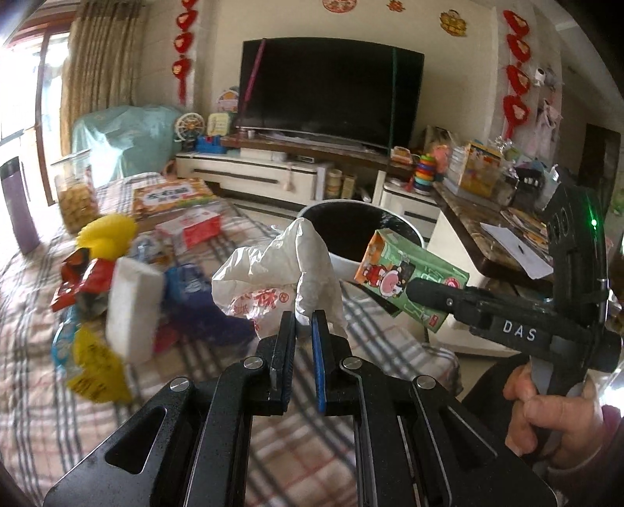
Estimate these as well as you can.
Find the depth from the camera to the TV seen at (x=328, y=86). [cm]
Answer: about 121.5 cm
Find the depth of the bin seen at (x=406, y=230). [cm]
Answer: about 38.6 cm
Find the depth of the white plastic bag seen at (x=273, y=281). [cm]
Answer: about 12.2 cm
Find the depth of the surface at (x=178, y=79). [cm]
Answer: about 147.8 cm
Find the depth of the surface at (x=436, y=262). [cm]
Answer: about 16.1 cm
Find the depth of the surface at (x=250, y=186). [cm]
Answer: about 155.9 cm
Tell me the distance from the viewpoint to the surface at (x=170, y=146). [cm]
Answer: about 156.5 cm
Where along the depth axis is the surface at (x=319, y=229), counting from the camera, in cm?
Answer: about 42.0 cm
